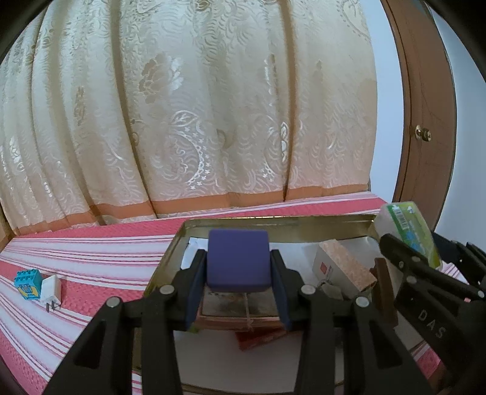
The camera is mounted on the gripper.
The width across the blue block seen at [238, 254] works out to 4cm.
